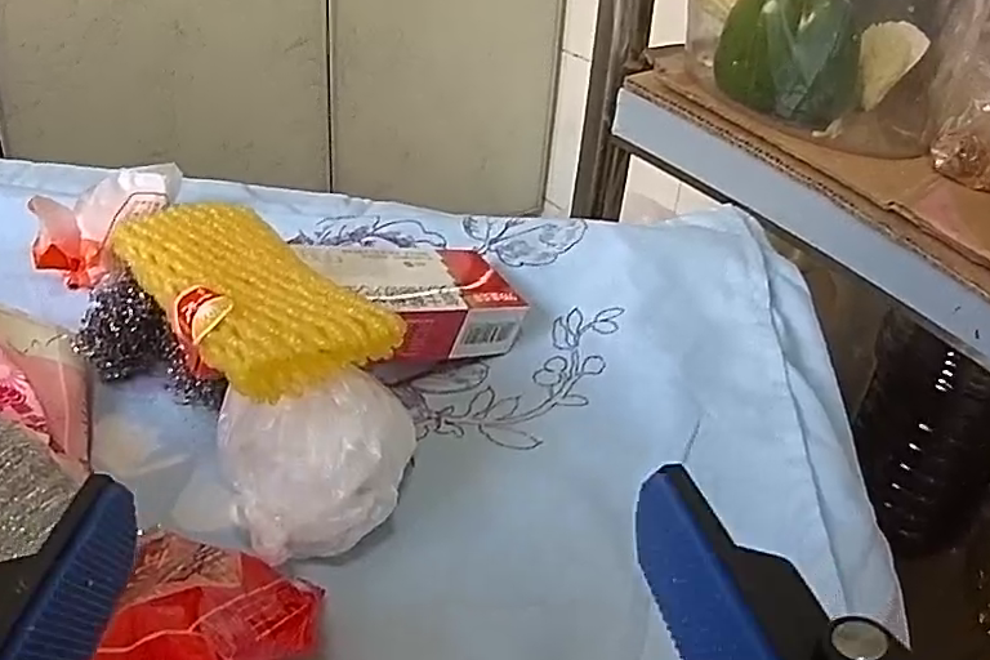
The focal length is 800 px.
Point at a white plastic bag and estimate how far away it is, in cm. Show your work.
Position in the image: (315, 468)
Endpoints: (231, 482), (412, 450)
Size in pixels = sqrt((412 - 231)^2 + (482 - 450)^2) = 184 px
True size ≈ 5.3 cm
Distance = focal length * true size / size in pixels = 800 * 5.3 / 184 = 23.0 cm
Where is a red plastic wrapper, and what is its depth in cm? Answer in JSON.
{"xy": [206, 620], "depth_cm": 14.7}
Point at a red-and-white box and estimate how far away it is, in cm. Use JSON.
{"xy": [458, 306], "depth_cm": 28.6}
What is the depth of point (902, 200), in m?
0.363
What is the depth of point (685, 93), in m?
0.468
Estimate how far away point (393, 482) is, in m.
0.224
